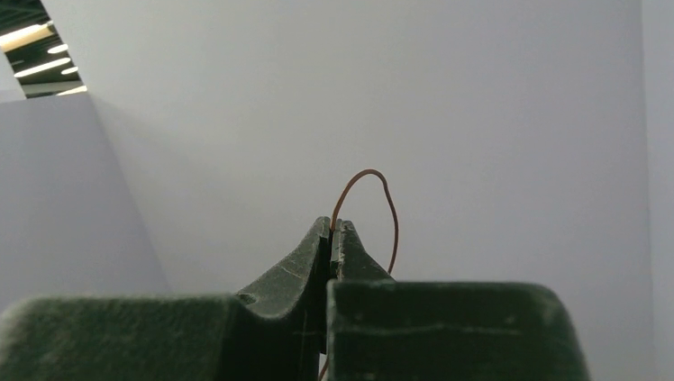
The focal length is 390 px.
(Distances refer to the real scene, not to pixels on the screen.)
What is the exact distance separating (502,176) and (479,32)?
0.868 ft

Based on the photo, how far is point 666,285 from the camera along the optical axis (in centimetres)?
63.7

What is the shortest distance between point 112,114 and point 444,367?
117.4 centimetres

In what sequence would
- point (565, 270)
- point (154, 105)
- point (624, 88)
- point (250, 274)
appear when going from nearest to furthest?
point (624, 88), point (565, 270), point (154, 105), point (250, 274)

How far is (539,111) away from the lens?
668mm

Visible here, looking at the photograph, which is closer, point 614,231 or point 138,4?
point 614,231

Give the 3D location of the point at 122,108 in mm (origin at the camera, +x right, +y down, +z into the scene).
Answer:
(-547, -209, 1002)

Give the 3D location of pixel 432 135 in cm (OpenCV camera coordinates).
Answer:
(18.6, -10.7, 75.0)

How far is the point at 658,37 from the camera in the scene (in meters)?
0.536

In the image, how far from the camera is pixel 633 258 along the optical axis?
2.290ft

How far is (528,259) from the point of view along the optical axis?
769 millimetres

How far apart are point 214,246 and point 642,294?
3.171ft

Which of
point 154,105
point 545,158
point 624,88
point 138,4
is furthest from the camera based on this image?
point 154,105

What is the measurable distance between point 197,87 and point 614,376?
1091mm

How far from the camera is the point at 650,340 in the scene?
0.739m

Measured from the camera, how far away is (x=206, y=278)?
1113 mm

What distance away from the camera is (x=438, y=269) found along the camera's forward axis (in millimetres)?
848

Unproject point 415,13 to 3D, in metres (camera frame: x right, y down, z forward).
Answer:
(0.141, -0.317, 0.682)

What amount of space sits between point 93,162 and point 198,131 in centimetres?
31.4

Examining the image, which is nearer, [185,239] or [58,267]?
[58,267]

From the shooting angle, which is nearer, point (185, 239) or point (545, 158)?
point (545, 158)

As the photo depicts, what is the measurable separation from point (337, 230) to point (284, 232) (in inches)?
33.60

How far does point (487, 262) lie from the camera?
80.1 centimetres
